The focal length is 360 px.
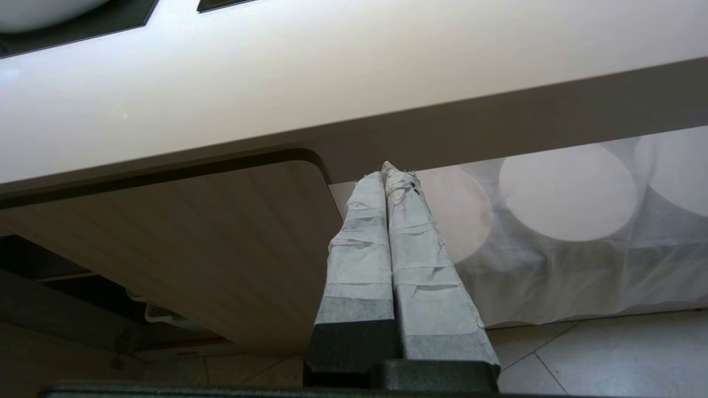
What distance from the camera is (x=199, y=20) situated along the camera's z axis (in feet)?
1.570

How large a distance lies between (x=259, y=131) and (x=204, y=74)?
0.137m

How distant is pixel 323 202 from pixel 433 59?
0.190 m

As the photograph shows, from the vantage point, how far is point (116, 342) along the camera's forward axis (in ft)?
3.379

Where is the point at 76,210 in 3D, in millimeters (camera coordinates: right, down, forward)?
(-320, 11, 398)

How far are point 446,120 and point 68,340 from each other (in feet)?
3.569

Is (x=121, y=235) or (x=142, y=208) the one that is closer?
(x=142, y=208)

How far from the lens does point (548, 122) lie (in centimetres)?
33.7

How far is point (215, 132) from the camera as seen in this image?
33.6 cm

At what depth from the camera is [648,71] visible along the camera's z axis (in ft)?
0.948

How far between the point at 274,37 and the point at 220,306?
0.518 meters

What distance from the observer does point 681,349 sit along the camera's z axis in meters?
0.912

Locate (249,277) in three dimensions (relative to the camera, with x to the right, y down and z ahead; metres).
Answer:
(-0.176, 0.126, 0.580)

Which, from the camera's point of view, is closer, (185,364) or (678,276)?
(678,276)

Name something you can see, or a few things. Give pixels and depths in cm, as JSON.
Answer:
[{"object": "cabinet", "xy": [221, 249], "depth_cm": 49.0}]

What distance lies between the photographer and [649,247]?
2.169ft

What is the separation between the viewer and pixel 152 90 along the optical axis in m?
0.400

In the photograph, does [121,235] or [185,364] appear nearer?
[121,235]
